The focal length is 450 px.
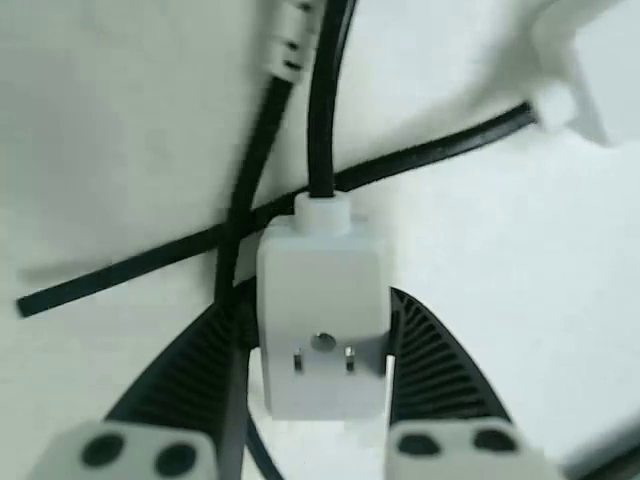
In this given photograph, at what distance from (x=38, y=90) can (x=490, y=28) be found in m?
0.10

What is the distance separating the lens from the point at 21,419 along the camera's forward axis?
140 millimetres

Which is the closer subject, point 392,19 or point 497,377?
point 392,19

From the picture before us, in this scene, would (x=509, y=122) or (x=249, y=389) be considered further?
(x=249, y=389)

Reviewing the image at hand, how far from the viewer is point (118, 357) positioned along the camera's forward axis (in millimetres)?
132

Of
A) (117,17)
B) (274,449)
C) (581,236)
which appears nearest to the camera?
(117,17)

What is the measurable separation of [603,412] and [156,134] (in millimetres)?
170

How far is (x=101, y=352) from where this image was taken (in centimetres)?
13.1

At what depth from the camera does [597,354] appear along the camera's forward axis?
146 mm

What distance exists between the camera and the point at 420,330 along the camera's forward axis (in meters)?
0.10

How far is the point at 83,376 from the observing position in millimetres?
134

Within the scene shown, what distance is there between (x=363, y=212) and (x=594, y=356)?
9.4cm

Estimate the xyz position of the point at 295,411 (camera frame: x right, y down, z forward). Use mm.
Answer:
(-5, 44, 112)

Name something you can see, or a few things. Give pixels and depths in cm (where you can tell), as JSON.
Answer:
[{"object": "white socket block", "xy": [320, 300], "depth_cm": 9.9}, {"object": "black cord", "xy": [322, 100]}]

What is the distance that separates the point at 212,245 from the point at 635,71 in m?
0.10

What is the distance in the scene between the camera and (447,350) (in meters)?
0.10

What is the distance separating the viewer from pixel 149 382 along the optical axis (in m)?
0.09

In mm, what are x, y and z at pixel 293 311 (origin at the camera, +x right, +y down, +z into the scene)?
(-5, 17, 101)
